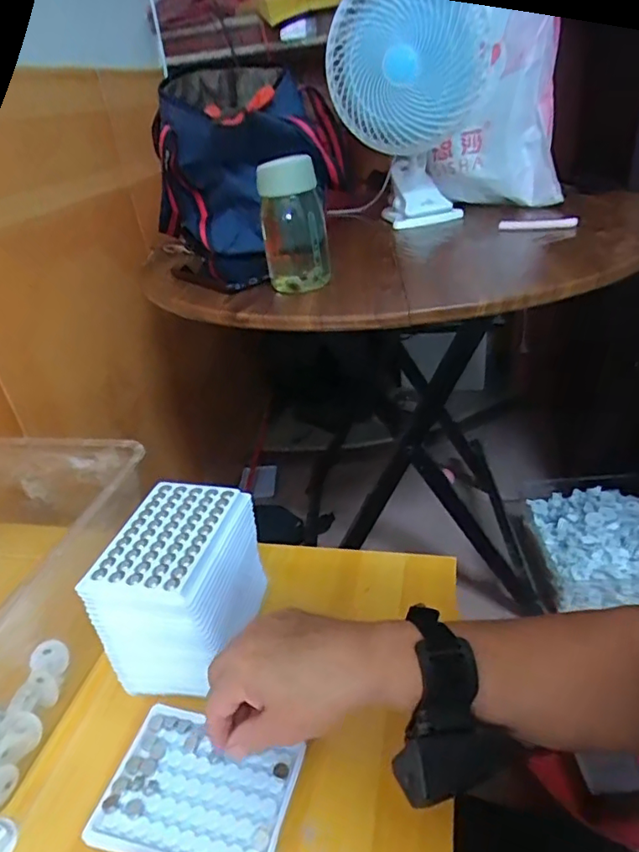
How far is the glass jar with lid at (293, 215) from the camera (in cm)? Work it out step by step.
Edges: (284, 157), (303, 293)
Actual size ≈ 15.0 cm
Size in the image = √((303 - 284)² + (293 - 157)²) = 137 px
Focal length ≈ 550 px
Distance = focal length · actual size / size in the image = 550 · 15.0 / 137 = 60.2 cm
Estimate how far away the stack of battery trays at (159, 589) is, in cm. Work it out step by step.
Edges: (170, 482), (170, 695)
Actual size ≈ 18.3 cm
Size in the image = 695 - 482 = 213 px
Distance = focal length · actual size / size in the image = 550 · 18.3 / 213 = 47.3 cm
